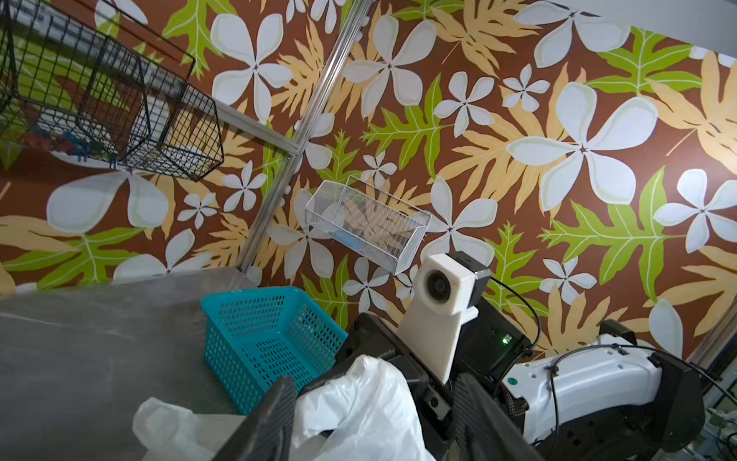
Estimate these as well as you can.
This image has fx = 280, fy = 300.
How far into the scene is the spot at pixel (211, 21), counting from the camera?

About 513 millimeters from the camera.

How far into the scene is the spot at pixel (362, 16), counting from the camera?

About 805 millimeters from the camera.

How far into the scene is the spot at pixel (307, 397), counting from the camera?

About 141 millimeters from the camera.

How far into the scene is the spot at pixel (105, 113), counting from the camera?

About 453 millimeters from the camera.

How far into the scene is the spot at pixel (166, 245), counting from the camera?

About 665 millimeters from the camera.

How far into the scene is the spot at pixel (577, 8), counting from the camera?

About 610 millimeters from the camera.

